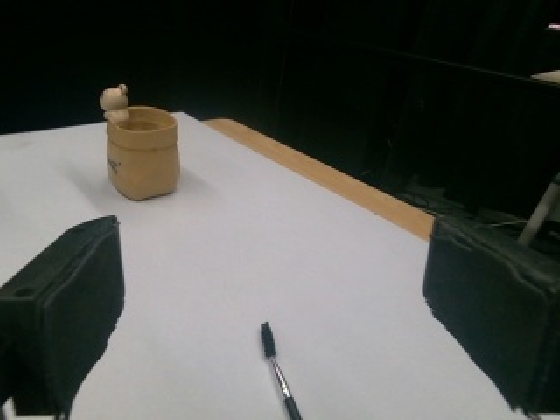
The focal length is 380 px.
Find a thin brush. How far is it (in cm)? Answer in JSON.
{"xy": [266, 335], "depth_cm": 25.3}
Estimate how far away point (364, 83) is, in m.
1.437
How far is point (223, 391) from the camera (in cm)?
22.2
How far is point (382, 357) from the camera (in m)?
0.256
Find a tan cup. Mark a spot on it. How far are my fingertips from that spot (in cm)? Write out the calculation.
Where the fingertips would meet: pixel (269, 232), depth ≈ 11.2 cm
Tan cup: pixel (142, 137), depth ≈ 36.3 cm
Ahead = object depth − fingertip depth = 36.3 − 11.2 = 25.1 cm
Right of the fingertips ≈ -10.1 cm
Down from the fingertips ≈ -7.5 cm
Distance = √(ahead² + right² + down²) = √(25.1² + (-10.1)² + (-7.5)²) = 28.1 cm
